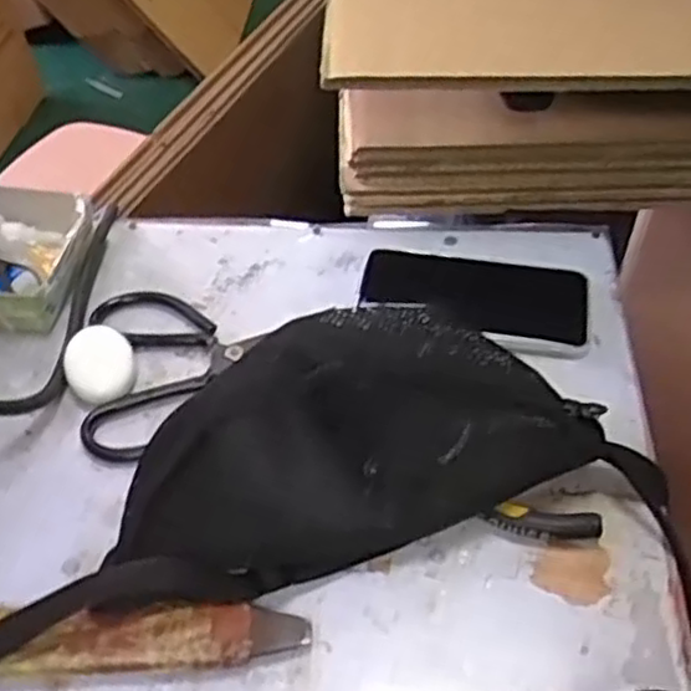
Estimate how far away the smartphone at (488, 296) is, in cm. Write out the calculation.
Edges: (359, 289), (588, 316)
True size across the view ≈ 16.5 cm
Apparent size = sqrt((588 - 359)^2 + (316 - 289)^2) = 231 px
Focal length ≈ 850 px
Depth = focal length * true size / apparent size = 850 * 16.5 / 231 = 60.7 cm
